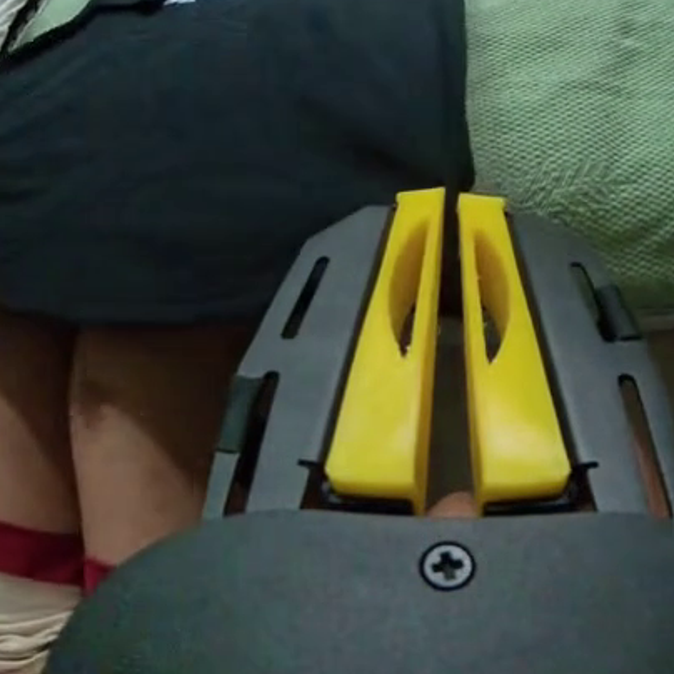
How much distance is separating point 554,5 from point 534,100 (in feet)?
0.514

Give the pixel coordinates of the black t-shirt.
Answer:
[211,119]

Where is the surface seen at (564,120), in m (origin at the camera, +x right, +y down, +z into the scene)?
(0.195, -0.184, 0.336)

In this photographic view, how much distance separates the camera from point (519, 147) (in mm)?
339

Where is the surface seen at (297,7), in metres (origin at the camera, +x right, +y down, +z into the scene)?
(-0.062, -0.346, 0.422)

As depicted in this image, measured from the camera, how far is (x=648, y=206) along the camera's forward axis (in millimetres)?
318

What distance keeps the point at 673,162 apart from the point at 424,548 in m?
0.422

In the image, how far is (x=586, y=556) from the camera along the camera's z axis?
49 millimetres

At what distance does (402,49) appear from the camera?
0.377 metres

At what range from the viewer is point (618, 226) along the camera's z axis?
32.6 cm

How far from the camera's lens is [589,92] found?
338mm

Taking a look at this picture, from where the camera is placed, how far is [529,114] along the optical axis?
1.125ft

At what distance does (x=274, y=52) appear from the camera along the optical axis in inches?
15.89

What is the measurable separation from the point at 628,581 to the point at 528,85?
1.388 ft

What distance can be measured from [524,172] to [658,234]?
0.132 m
